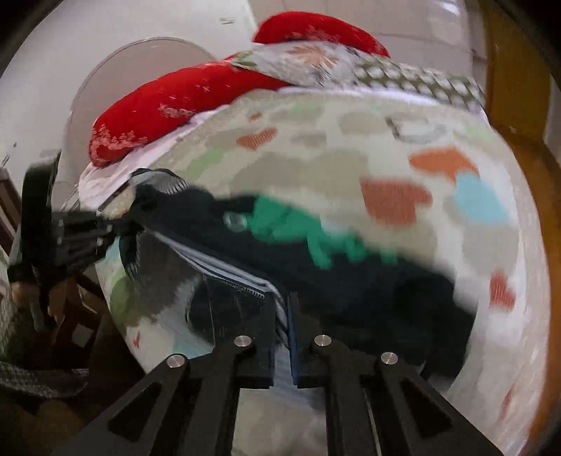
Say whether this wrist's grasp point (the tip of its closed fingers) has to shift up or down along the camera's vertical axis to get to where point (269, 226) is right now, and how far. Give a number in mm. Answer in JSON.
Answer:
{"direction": "up", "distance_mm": 53}

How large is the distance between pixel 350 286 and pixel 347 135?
28.2cm

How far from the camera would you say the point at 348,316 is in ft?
0.487

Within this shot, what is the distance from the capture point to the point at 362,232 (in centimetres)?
20.4

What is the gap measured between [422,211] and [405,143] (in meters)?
0.155

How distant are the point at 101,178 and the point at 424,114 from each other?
44.27 inches

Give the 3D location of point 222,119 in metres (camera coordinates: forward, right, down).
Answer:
(0.549, -0.163, -0.361)

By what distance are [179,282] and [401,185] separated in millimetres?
288

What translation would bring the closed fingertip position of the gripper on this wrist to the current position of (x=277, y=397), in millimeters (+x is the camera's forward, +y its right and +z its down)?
(4, -1, 82)

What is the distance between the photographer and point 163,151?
0.573m

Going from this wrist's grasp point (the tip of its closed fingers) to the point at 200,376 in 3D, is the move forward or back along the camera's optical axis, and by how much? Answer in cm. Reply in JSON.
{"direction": "back", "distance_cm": 6.9}

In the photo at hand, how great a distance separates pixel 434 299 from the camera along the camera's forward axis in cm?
13.2

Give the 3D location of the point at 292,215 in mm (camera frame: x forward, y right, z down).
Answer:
(227, 16, -28)

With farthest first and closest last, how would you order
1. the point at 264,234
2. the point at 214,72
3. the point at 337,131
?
the point at 214,72, the point at 337,131, the point at 264,234

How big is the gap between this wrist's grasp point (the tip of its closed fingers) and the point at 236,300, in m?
0.077

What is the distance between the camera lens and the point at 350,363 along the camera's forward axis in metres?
0.061

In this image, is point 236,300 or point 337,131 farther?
point 337,131

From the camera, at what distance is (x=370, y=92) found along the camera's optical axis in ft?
1.558

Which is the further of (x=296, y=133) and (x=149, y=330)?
(x=296, y=133)

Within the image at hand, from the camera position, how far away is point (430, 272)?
5.86 inches

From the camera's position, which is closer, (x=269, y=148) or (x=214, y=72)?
(x=269, y=148)

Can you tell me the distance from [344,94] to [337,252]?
53.8 centimetres

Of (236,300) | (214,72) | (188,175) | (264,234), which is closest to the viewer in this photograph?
(236,300)

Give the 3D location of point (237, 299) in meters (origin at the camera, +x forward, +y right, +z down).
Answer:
(0.193, -0.037, 0.053)

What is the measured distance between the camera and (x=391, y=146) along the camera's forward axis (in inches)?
10.97

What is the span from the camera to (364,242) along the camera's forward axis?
19.5 centimetres

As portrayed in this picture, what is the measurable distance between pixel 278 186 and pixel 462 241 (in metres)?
0.238
